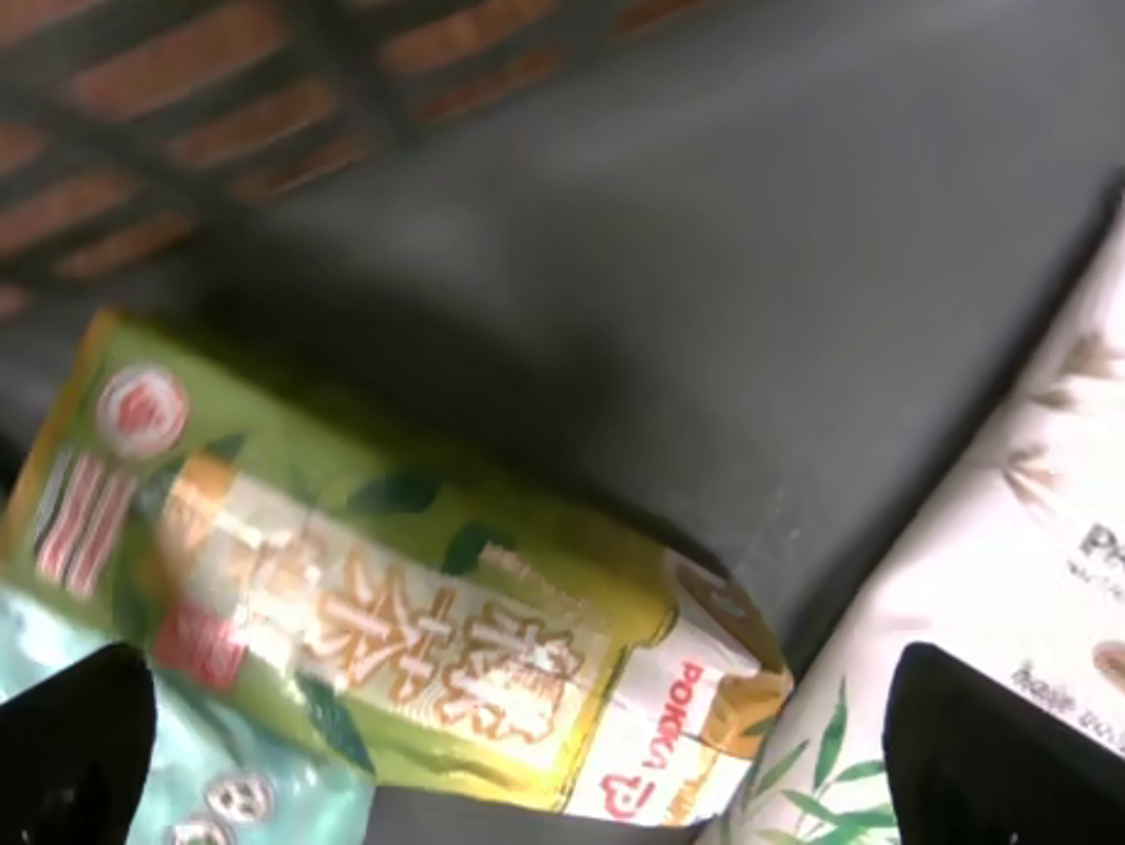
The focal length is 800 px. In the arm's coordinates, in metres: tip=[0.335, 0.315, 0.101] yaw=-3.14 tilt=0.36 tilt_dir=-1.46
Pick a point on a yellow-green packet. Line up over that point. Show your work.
Yellow-green packet: pixel (430, 616)
Where the gripper would land: (507, 589)
Gap right in the image ~ -0.012 m
Gap up in the image ~ -0.004 m
Image right, in the arm's axes = (cos(yaw), sin(yaw)) = (cos(-3.14), sin(-3.14)) = (-1.000, -0.002)
Image up, in the arm's axes = (-sin(yaw), cos(yaw)) = (0.002, -1.000)
Move = gap right * image right + gap up * image up = -0.012 * (-1.000, -0.002) + (-0.004) * (0.002, -1.000) = (0.012, 0.004) m
New position = tip + move = (0.335, 0.315) + (0.012, 0.004) = (0.347, 0.319) m
Distance to move = sqrt(0.012**2 + 0.004**2) = 0.013 m
Lined up before moving (within 0.02 m)? 0.013 < 0.02, so yes
